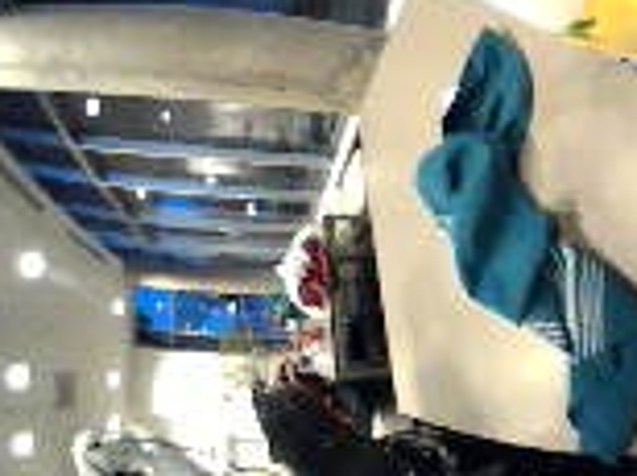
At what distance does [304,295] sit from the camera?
6.339 feet

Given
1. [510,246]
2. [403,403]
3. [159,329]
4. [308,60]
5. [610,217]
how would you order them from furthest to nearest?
[159,329] > [308,60] > [403,403] > [510,246] > [610,217]

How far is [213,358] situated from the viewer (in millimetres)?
6211

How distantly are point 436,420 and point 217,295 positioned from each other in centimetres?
657.5

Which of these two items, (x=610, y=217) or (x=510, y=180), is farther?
(x=510, y=180)

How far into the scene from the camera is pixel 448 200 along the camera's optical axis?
1.168 ft

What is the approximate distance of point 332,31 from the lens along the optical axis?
5.313 ft

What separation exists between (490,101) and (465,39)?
168 mm

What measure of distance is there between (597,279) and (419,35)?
2.095ft

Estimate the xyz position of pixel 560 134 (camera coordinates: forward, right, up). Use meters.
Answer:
(0.263, 0.262, 0.099)

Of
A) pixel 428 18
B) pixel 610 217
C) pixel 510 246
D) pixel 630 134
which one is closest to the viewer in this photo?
pixel 630 134

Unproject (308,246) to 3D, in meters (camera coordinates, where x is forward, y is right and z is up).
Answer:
(2.115, -0.069, -0.057)

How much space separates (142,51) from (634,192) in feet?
6.82

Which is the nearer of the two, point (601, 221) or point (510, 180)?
point (601, 221)

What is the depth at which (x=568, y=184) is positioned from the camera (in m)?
0.26

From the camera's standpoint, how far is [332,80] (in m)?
1.72

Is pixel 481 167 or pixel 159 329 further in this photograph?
pixel 159 329

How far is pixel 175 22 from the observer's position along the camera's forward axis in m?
1.45

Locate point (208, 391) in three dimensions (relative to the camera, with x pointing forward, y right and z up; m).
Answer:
(5.760, -2.069, -2.909)

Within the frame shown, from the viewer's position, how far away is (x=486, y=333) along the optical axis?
16.51 inches

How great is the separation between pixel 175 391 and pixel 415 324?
643.2 centimetres

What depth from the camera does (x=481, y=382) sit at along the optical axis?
426mm

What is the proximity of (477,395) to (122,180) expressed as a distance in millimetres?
4591
